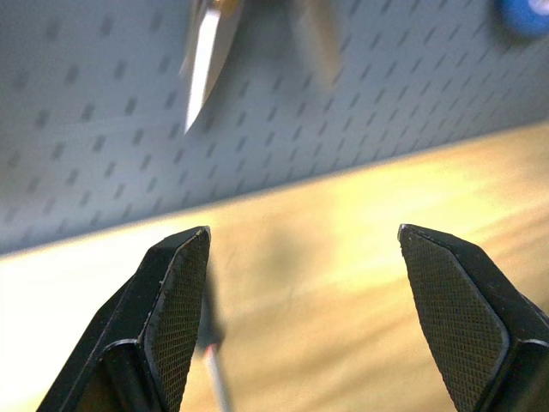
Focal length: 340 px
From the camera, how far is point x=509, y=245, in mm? The depth is 314 mm.
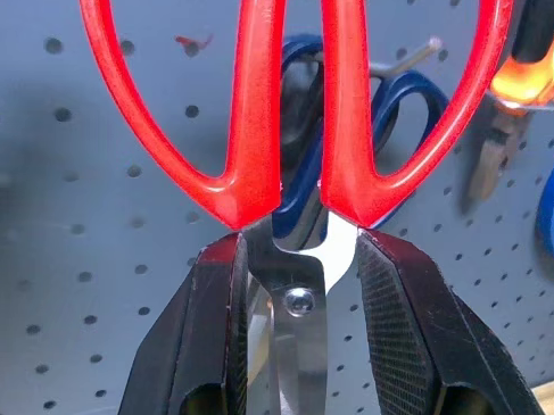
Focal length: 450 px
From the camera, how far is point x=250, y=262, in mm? The depth is 97 mm.
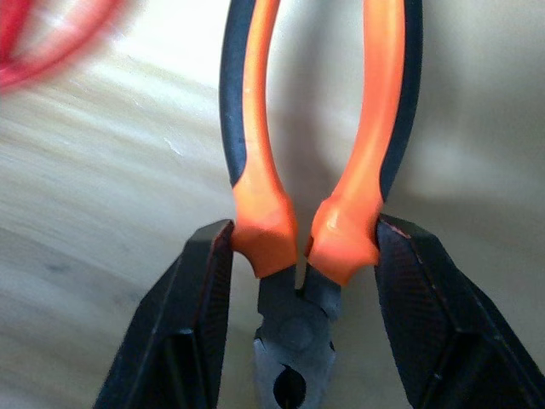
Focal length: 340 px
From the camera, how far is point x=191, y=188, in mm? The depth is 125 mm.
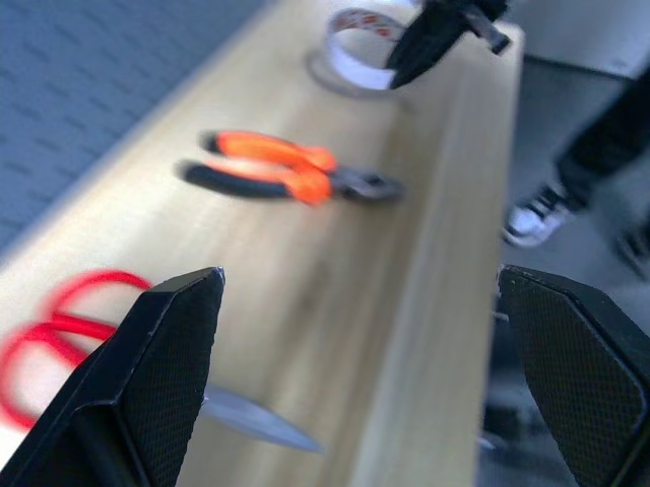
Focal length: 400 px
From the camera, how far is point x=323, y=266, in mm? The depth is 258 mm.
